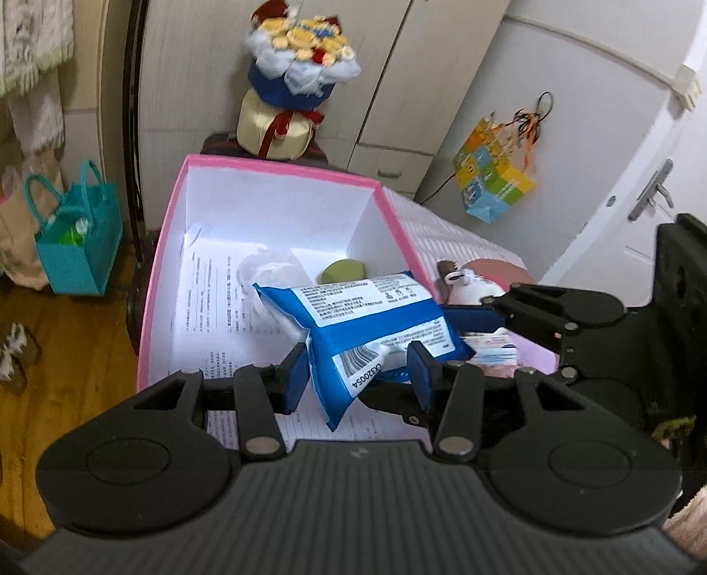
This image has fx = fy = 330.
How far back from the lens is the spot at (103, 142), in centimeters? 77.4 cm
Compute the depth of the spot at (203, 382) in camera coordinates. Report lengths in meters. 0.089 m
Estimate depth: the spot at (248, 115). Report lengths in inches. 27.1 in
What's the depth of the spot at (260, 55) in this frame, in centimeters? 51.6 cm
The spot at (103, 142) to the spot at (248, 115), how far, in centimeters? 57.7 cm
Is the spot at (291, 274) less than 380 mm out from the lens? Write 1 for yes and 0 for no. 1
